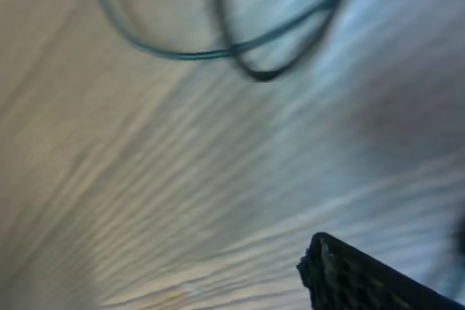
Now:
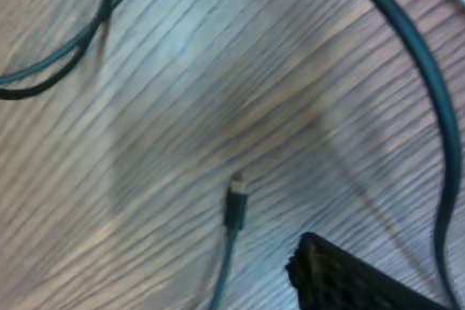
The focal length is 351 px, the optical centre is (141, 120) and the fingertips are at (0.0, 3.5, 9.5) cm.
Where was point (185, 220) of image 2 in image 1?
[398, 232]
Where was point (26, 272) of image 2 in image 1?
[198, 243]
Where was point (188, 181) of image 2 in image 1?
[411, 191]
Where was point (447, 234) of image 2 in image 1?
out of view
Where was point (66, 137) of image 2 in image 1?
[268, 119]
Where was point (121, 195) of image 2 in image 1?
[320, 190]
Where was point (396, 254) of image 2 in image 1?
out of view
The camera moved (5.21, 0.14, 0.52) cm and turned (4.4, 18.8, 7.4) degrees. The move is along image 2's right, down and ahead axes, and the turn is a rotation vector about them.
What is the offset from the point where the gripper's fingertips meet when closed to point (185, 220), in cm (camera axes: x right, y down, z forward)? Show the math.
Match in image 1: (398, 232)
Lens distortion: small
With the camera's turn undone = (398, 232) rotated by (-4.4, -18.8, -7.4) degrees = (266, 219)
Disparity in x = 266 − 185 = 81 px
Pixels from centre = 266 − 141 = 125 px
Depth = (focal length × move right − pixels from centre × move ahead) ÷ disparity = (351 × 5.21 − 125 × 0.52) ÷ 81 = (1828.71 − 65) ÷ 81 = 1763.71 ÷ 81 = 21.8 cm
Right of the camera = (x − centre x) × depth ÷ focal length = (185 − 141) × 21.8 ÷ 351 = 2.7 cm
Down from the camera = (y − centre y) × depth ÷ focal length = (220 − 120) × 21.8 ÷ 351 = 6.2 cm
Offset = (right, down, depth) − fingertips = (2.7, 6.2, 21.8) − (0.0, 3.5, 9.5) = (2.7, 2.7, 12.3) cm
Between the fingers? no
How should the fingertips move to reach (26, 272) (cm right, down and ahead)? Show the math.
Match in image 1: (198, 243)
Lens distortion: small
With the camera's turn undone = (198, 243) rotated by (-4.4, -18.8, -7.4) degrees = (100, 272)
Disparity in x = 100 − 26 = 74 px
Pixels from centre = 100 − 141 = -41 px
Depth = (focal length × move right − pixels from centre × move ahead) ÷ disparity = (351 × 5.21 − (-41) × 0.52) ÷ 74 = (1828.71 − (-21.32)) ÷ 74 = 1850.03 ÷ 74 = 25.0 cm
Right of the camera = (x − centre x) × depth ÷ focal length = (26 − 141) × 25.0 ÷ 351 = -8.2 cm
Down from the camera = (y − centre y) × depth ÷ focal length = (272 − 120) × 25.0 ÷ 351 = 10.8 cm
Offset = (right, down, depth) − fingertips = (-8.2, 10.8, 25.0) − (0.0, 3.5, 9.5) = (-8.2, 7.3, 15.5) cm
Between the fingers? no
